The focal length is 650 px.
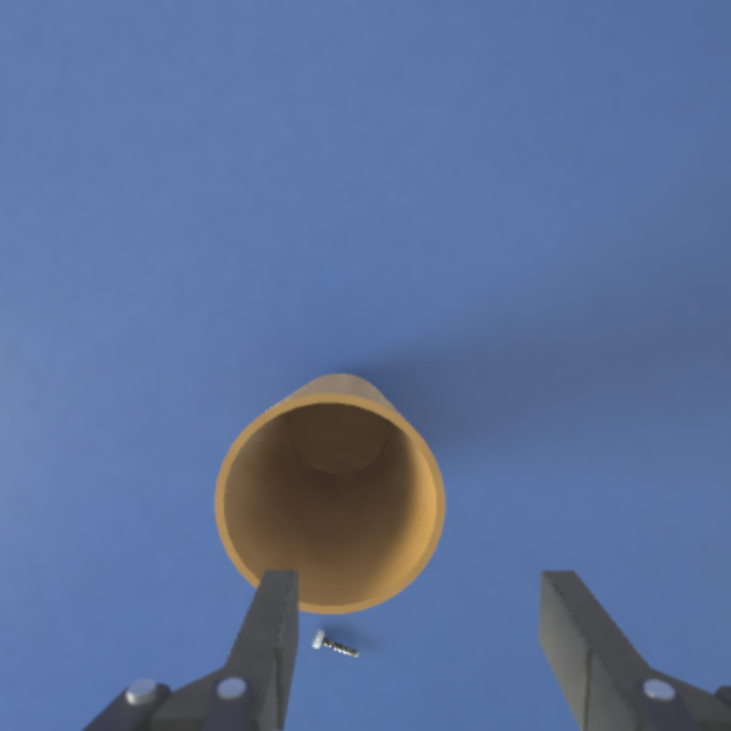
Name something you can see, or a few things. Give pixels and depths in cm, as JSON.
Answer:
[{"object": "cup", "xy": [331, 496], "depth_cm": 30.3}, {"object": "bolt", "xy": [331, 644], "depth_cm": 33.9}]

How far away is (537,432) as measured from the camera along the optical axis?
0.330 metres

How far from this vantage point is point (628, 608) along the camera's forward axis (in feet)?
1.131

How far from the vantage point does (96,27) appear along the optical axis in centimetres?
29.9

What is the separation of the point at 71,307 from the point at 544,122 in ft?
0.807

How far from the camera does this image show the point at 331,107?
306 mm

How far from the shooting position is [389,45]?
0.990 ft

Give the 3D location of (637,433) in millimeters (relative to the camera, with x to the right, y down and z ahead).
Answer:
(139, 35, 331)

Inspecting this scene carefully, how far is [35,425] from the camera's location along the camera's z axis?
0.326 m

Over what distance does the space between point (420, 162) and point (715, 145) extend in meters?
0.141

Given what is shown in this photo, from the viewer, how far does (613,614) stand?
34.5 cm

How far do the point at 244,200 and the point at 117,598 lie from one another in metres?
0.218

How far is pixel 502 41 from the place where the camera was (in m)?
0.302

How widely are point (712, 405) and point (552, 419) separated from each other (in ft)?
0.266

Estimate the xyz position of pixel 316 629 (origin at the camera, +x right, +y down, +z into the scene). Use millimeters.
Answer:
(-26, 141, 344)
